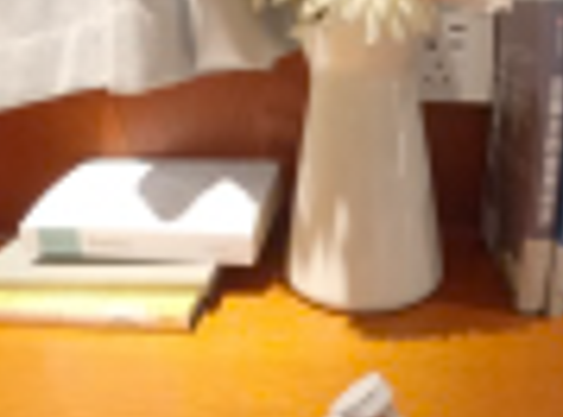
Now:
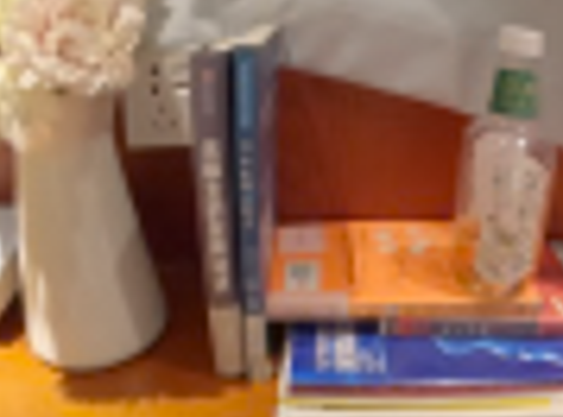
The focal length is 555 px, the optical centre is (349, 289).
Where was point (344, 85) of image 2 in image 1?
out of view
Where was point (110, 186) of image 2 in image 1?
[417, 123]
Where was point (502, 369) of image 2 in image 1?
out of view
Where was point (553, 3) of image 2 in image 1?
out of view
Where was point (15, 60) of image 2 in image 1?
out of view
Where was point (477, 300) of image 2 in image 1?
out of view
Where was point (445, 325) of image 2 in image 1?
out of view
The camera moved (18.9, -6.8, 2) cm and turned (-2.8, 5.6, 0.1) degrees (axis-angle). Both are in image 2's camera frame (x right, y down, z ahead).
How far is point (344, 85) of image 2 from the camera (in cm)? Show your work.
In image 1: out of view, so can't triangulate
Depth: about 47.0 cm
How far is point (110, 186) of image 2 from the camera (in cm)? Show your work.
In image 1: (417, 123)
Lens distortion: too large to triangulate
Depth: about 38.0 cm
